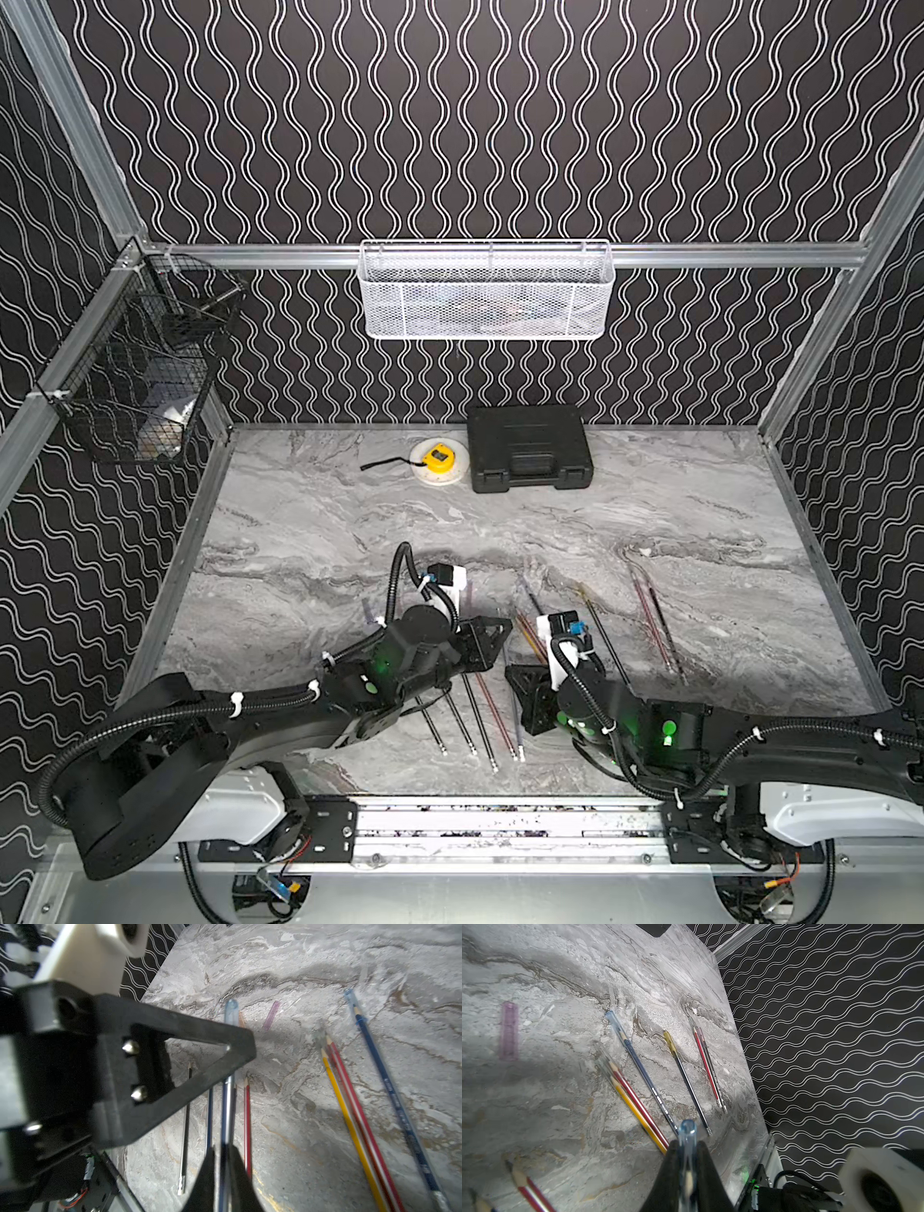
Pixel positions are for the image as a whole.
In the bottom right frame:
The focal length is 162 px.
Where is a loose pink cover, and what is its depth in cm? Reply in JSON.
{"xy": [508, 1030], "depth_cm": 13.4}
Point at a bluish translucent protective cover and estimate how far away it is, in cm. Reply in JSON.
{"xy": [687, 1131], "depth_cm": 8.9}
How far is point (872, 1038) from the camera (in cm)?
44.6
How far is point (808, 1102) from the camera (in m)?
0.539
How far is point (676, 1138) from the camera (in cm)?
24.3
